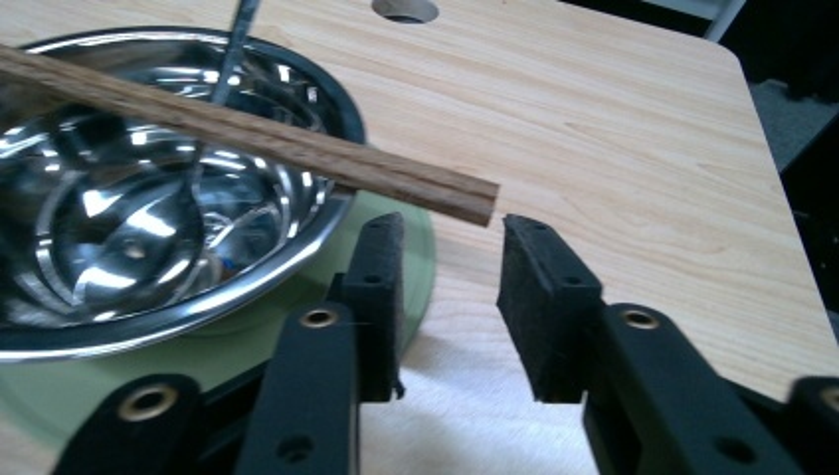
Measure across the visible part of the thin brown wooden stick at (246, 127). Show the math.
Actual size ≈ 1.1 cm
Edge pixels: (240, 149), (250, 115)
Size in the image = √((250 − 240)² + (149 − 115)²) = 35 px
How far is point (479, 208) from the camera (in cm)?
10.1
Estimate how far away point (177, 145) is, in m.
0.169
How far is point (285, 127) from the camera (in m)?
0.123
